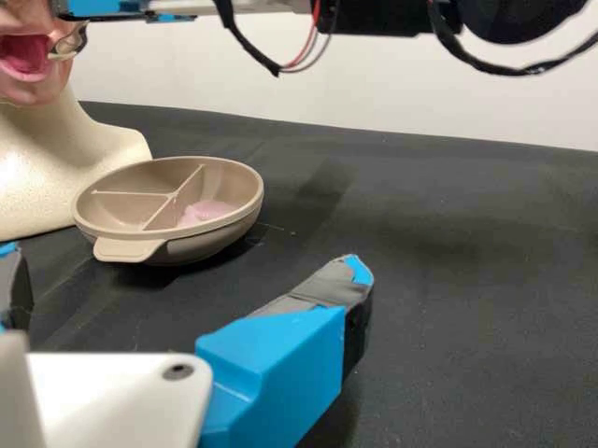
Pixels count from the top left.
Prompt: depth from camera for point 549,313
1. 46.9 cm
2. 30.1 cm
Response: 2

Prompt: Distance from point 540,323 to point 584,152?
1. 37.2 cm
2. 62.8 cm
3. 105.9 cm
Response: 1

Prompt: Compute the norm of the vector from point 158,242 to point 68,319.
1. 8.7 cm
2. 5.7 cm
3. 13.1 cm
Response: 1

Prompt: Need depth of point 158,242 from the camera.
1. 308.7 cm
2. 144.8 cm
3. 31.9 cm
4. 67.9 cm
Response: 3

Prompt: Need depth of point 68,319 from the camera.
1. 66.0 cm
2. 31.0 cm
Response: 2

